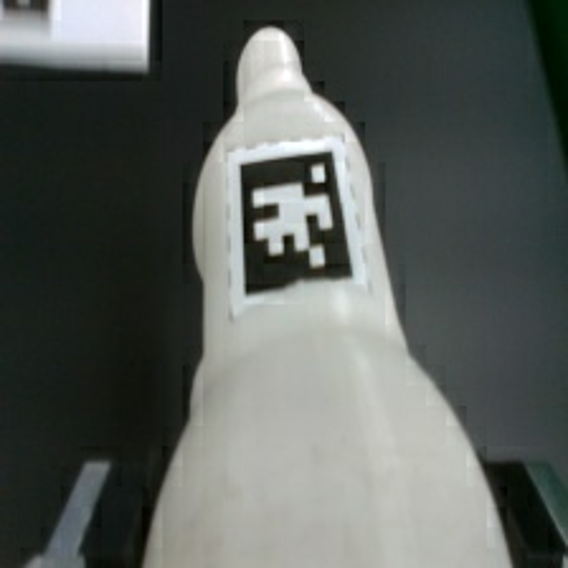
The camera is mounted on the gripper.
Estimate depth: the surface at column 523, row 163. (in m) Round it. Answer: About 0.24 m from the camera.
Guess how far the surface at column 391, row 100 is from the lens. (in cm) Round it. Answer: Close to 23 cm.
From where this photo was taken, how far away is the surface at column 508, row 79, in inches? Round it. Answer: It's 10 in away.
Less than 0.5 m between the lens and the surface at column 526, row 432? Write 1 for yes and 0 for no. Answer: 1
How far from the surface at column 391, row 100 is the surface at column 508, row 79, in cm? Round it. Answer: Roughly 8 cm.
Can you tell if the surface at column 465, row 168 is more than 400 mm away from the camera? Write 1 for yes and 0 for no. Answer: 0
